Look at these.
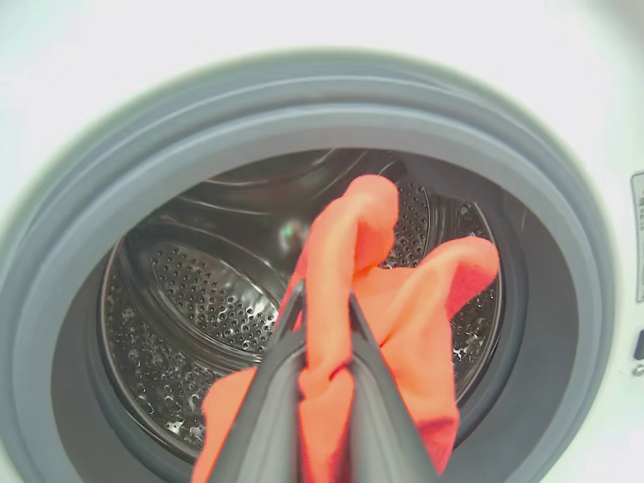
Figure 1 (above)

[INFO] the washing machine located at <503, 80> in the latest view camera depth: 4.6 inches
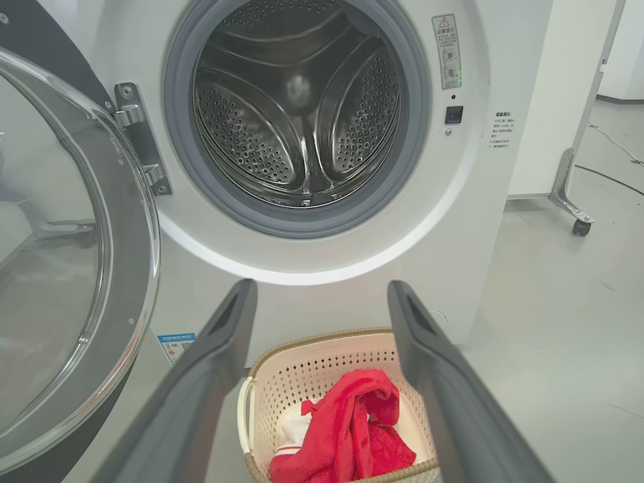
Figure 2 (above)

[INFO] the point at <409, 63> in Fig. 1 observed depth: 4.4 inches
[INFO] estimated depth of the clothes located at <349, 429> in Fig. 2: 16.5 inches
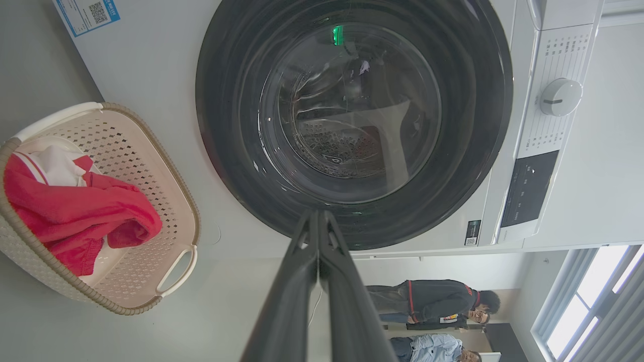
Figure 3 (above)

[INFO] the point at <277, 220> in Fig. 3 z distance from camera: 16.6 inches
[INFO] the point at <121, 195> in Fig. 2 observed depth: 11.7 inches
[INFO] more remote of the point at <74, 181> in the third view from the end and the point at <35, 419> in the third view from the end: The point at <35, 419> in the third view from the end
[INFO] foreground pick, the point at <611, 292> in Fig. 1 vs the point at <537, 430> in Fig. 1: The point at <611, 292> in Fig. 1
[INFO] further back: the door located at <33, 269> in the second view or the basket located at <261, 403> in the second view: The basket
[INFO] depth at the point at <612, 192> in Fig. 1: 5.4 inches
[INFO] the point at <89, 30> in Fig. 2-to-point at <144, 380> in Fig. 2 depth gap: 11.9 inches
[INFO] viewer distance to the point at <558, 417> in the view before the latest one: 20.9 inches
